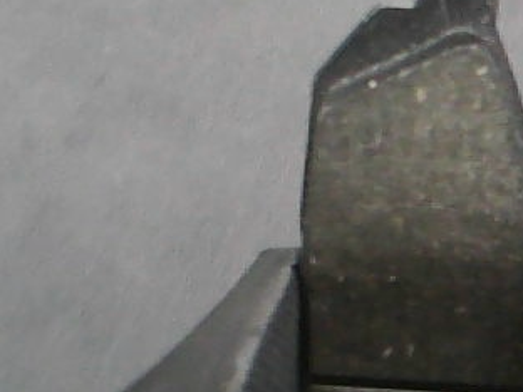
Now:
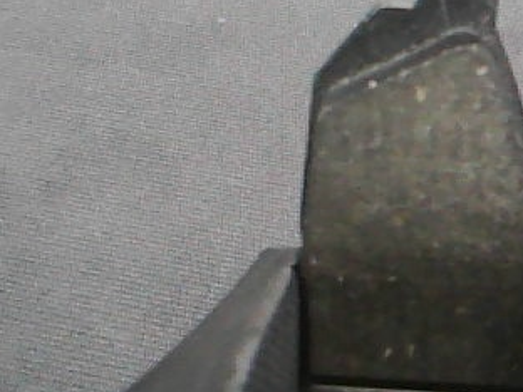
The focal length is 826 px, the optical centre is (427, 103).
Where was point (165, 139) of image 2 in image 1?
[180, 95]
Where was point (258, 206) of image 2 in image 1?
[271, 155]
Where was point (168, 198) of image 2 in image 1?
[185, 148]
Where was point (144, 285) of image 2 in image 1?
[165, 225]
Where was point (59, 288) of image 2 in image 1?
[85, 228]
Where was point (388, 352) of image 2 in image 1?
on the gripper
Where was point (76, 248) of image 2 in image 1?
[99, 193]
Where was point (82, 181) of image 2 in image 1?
[104, 133]
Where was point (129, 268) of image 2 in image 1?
[151, 210]
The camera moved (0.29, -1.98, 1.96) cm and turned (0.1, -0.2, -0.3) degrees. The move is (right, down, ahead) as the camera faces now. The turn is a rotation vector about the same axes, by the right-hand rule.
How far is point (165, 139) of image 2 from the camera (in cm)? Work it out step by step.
In image 1: (180, 95)
Lens distortion: small
Without the rotation = (180, 95) rotated by (-0.1, 0.2, 0.3) degrees = (183, 95)
Parallax in y = 95 - 139 = -44 px
Pixels from centre = 95 - 103 = -8 px
Depth = (focal length * move down - pixels from centre * move ahead) / parallax = (826 * (-1.98) - (-8) * 1.96) / (-44) = (-1635.48 - (-15.68)) / (-44) = -1619.8 / (-44) = 36.8 cm
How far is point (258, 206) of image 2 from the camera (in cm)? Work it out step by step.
In image 1: (271, 155)
Lens distortion: small
Without the rotation = (271, 155) rotated by (-0.1, 0.2, 0.3) degrees = (274, 156)
Parallax in y = 156 - 206 = -50 px
Pixels from centre = 156 - 103 = 53 px
Depth = (focal length * move down - pixels from centre * move ahead) / parallax = (826 * (-1.98) - 53 * 1.96) / (-50) = (-1635.48 - 103.88) / (-50) = -1739.36 / (-50) = 34.8 cm
